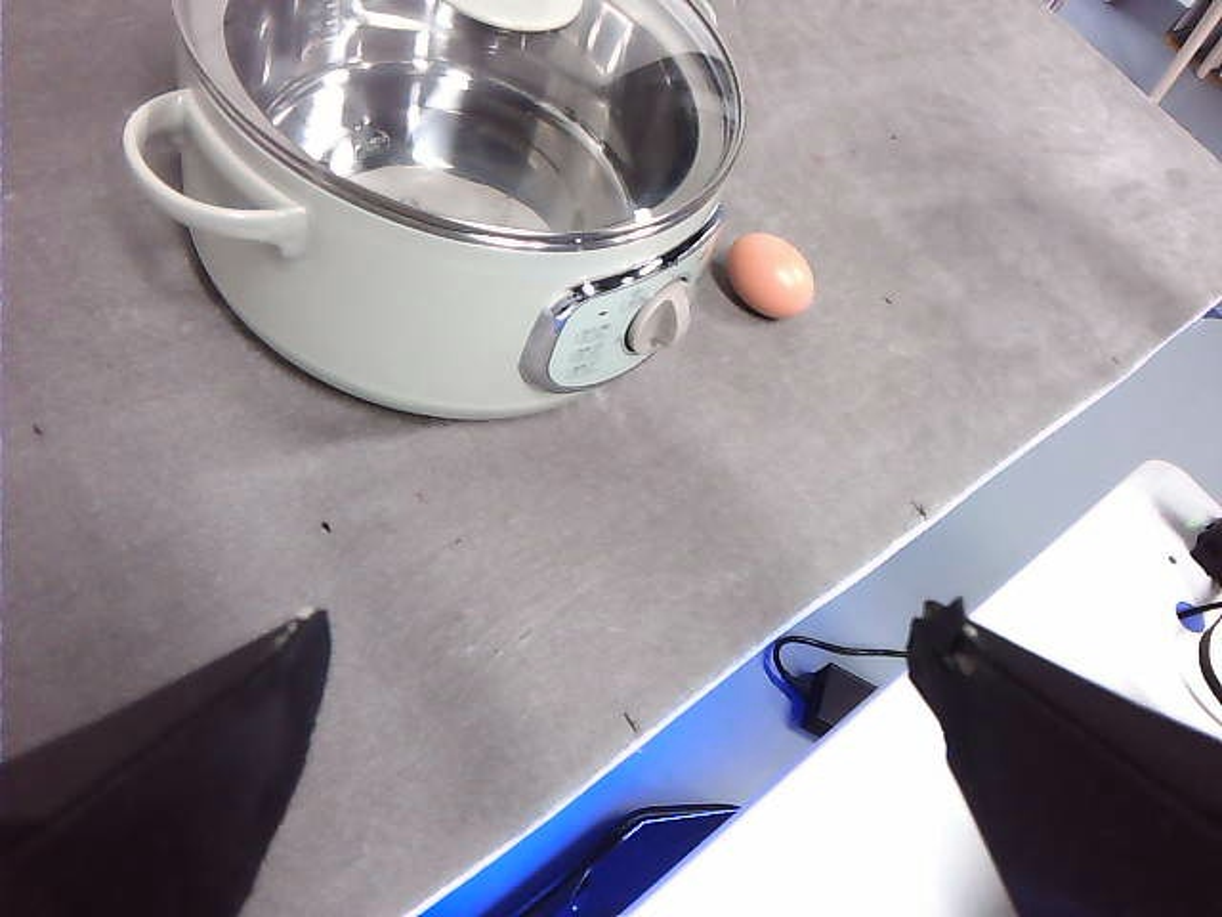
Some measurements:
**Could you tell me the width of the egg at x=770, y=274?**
6.3cm.

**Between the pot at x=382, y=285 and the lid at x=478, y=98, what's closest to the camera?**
The pot.

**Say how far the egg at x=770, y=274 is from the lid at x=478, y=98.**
19.6cm.

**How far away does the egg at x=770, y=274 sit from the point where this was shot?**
52.8cm.

